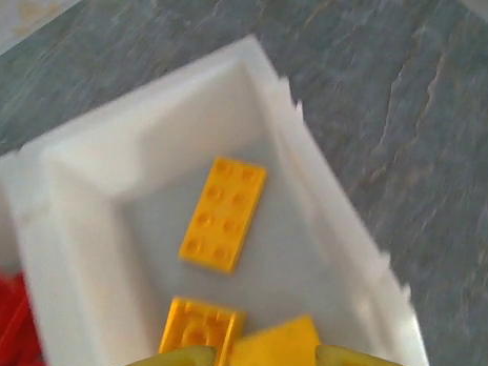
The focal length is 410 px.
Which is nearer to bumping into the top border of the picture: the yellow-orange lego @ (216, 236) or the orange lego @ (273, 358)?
the yellow-orange lego
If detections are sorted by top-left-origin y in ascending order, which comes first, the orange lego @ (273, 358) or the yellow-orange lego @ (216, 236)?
the yellow-orange lego
